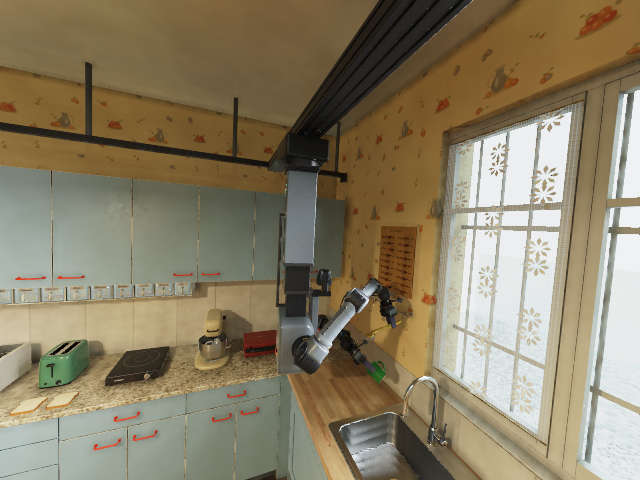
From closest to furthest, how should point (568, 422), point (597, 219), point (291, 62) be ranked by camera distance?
point (597, 219)
point (568, 422)
point (291, 62)

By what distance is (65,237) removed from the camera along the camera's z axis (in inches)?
57.92

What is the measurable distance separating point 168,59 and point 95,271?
139.8cm

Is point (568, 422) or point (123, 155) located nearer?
point (568, 422)

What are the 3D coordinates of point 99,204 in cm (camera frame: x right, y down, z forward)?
(-142.0, -22.9, 152.1)

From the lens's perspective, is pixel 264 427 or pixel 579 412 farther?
pixel 264 427

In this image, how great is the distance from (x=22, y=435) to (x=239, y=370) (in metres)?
1.100

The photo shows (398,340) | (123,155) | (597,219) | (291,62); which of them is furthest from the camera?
(123,155)

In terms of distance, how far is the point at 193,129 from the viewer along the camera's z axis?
1961 mm

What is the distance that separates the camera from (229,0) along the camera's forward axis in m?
1.003

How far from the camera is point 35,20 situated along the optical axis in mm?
1159

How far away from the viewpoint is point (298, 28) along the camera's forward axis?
1127 mm

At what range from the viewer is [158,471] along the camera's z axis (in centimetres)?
150.1

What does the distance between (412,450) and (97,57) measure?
2842 millimetres

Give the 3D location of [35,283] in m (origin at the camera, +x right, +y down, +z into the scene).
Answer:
(-1.729, 0.264, 1.435)

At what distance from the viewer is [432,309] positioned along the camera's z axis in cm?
132.3

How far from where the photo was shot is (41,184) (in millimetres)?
1415

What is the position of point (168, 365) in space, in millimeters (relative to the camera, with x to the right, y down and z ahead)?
(-1122, 930, 1749)

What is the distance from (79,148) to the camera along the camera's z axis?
170.7 cm

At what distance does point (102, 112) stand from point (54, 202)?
0.772 metres

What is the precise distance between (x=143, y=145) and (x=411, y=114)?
1.767 m

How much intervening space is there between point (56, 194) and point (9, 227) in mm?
295

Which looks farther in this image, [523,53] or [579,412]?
[523,53]
